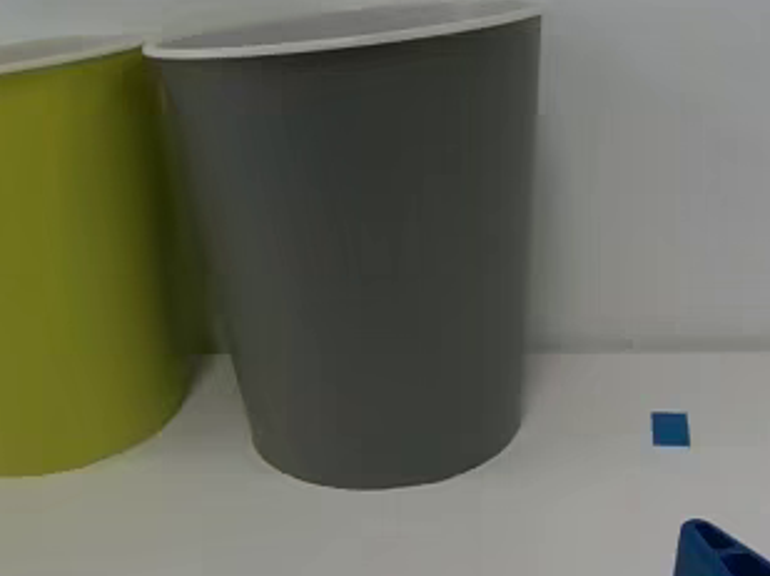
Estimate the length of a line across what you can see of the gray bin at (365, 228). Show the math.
True size ≈ 16.1 cm
Edges: (210, 267), (527, 231)
Apparent size = sqrt((527 - 210)^2 + (267 - 231)^2) = 319 px
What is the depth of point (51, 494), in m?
0.535
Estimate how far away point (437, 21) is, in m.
0.562
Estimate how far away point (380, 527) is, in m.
0.472
